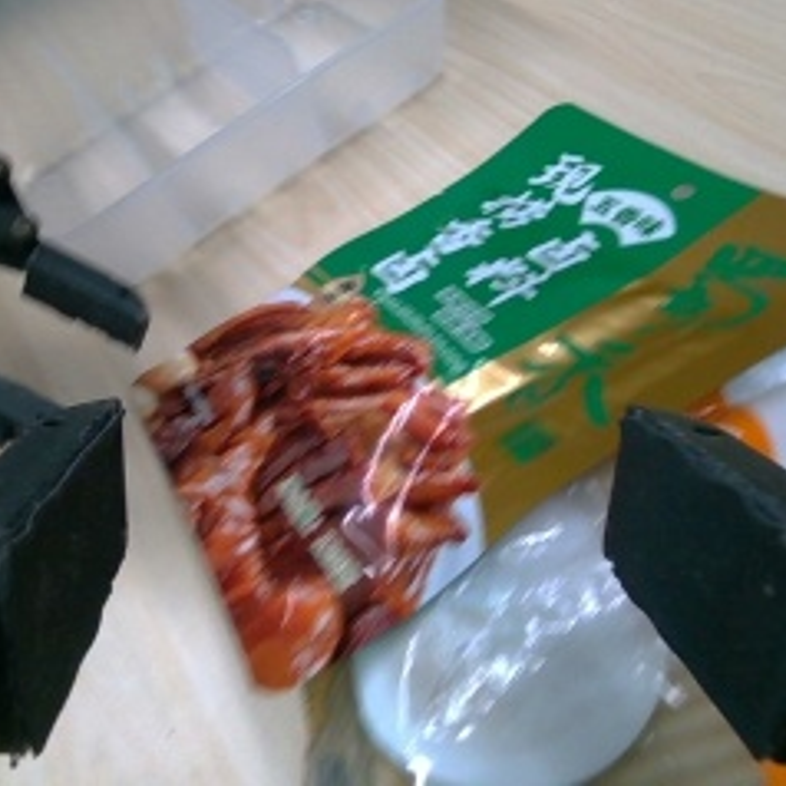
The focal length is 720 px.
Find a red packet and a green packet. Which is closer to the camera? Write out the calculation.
Red packet: at (325, 457), depth ≈ 23.0 cm
Green packet: at (569, 242), depth ≈ 26.4 cm
Comparison: 23.0 < 26.4
Closer to the camera: red packet
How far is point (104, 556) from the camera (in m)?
0.090
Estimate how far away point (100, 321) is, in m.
0.223
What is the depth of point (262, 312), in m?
0.304
